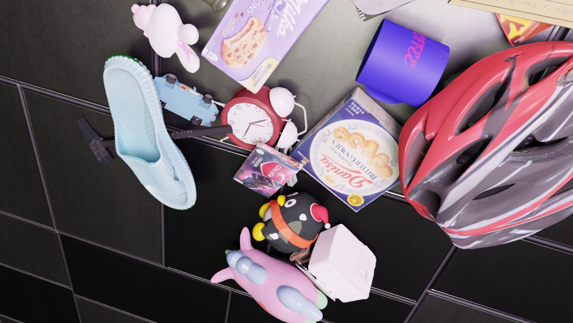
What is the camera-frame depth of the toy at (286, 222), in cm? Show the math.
Edges: (253, 227), (330, 227)
True size parallel to the image plane ~ 12.9 cm
Size in pixels = 330 - 253 = 77 px
Focal length ~ 410 px
Depth = focal length * true size / size in pixels = 410 * 12.9 / 77 = 68.7 cm
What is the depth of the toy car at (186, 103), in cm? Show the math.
Edges: (153, 80), (217, 116)
True size parallel to the image plane ~ 11.4 cm
Size in pixels = sqrt((217 - 153)**2 + (116 - 80)**2) = 73 px
Depth = focal length * true size / size in pixels = 410 * 11.4 / 73 = 64.0 cm
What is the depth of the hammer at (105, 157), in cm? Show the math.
Edges: (76, 121), (232, 131)
True size parallel to the image plane ~ 25.8 cm
Size in pixels = sqrt((232 - 76)**2 + (131 - 121)**2) = 156 px
Depth = focal length * true size / size in pixels = 410 * 25.8 / 156 = 67.8 cm
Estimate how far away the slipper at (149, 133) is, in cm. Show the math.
Edges: (110, 56), (174, 209)
True size parallel to the image plane ~ 25.7 cm
Size in pixels = sqrt((174 - 110)**2 + (209 - 56)**2) = 166 px
Depth = focal length * true size / size in pixels = 410 * 25.7 / 166 = 63.5 cm
